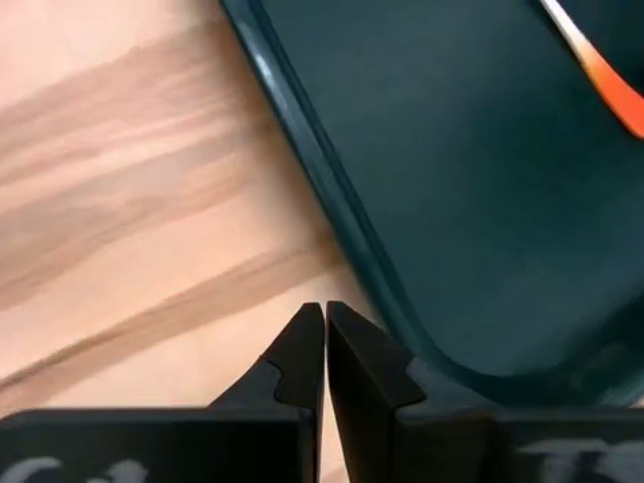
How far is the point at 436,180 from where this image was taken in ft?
0.622

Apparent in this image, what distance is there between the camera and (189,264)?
15.1 centimetres

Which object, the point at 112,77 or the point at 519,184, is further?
the point at 519,184

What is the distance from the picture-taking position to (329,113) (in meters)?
0.177

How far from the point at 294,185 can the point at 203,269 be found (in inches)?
1.85

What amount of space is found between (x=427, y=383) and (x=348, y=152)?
0.125 m

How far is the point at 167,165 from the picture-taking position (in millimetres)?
153

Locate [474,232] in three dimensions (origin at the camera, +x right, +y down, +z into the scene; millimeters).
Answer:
(64, -4, 192)

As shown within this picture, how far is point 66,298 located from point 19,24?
0.319 ft

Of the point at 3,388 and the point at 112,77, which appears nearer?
the point at 3,388

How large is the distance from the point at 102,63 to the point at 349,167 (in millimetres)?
100

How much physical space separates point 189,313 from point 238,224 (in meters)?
0.036

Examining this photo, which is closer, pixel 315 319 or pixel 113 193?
pixel 315 319

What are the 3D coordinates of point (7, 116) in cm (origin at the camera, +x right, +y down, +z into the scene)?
(-10.7, -4.3, 13.8)

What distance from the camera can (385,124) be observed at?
18.5 centimetres

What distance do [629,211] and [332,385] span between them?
0.200 metres

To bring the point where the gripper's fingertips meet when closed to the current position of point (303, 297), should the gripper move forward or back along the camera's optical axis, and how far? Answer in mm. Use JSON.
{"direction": "forward", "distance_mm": 54}

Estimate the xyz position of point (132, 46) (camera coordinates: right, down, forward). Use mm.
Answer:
(-70, -72, 154)

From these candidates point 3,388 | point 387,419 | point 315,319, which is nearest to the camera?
point 387,419

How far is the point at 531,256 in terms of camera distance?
0.657ft

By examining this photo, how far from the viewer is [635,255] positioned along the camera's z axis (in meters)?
0.220

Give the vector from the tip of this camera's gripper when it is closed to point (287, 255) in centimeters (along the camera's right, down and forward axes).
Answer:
(-1.3, -1.5, 5.4)

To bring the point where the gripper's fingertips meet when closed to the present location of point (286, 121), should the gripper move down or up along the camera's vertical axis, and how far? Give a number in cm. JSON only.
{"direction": "up", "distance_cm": 6.3}

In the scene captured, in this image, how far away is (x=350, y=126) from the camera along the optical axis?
17.9cm

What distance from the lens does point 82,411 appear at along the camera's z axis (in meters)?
0.034

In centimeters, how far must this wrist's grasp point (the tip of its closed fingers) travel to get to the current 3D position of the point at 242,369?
5.8

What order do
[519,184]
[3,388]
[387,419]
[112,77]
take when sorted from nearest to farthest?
[387,419] < [3,388] < [112,77] < [519,184]
